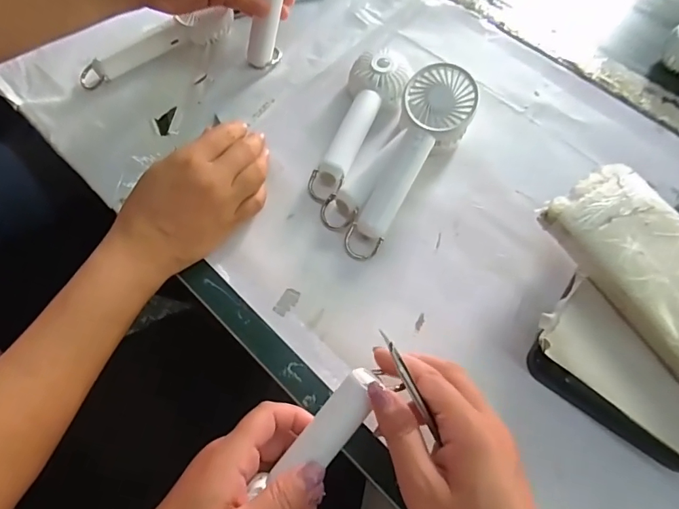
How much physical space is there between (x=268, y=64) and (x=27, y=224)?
50.4 centimetres

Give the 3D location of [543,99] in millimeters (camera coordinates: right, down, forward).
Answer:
(191, -147, 445)

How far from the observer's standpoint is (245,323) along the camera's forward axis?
344 millimetres

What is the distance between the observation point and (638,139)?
0.426m

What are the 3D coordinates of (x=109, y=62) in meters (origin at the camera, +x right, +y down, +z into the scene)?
(-0.225, -0.188, 0.419)

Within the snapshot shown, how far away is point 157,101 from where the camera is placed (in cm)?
42.4

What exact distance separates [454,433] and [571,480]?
0.131 metres

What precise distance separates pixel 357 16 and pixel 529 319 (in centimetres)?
35.0

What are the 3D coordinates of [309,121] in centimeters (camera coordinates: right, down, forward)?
(-3.0, -12.7, 42.7)

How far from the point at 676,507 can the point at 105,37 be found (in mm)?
620

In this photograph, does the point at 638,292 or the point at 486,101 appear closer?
the point at 638,292

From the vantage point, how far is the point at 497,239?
0.379 metres

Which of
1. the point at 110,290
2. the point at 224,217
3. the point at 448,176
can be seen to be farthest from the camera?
the point at 448,176

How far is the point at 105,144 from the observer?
40.6 centimetres

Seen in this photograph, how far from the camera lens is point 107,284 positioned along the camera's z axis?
11.88 inches

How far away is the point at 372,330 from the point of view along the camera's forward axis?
0.347 meters

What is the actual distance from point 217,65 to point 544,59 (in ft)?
1.072

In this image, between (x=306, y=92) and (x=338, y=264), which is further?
(x=306, y=92)

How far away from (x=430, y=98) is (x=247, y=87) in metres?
0.185

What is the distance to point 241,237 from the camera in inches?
14.67

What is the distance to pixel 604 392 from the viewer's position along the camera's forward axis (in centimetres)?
30.4

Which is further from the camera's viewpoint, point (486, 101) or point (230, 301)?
point (486, 101)

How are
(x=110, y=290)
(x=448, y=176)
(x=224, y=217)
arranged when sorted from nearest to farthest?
(x=110, y=290), (x=224, y=217), (x=448, y=176)
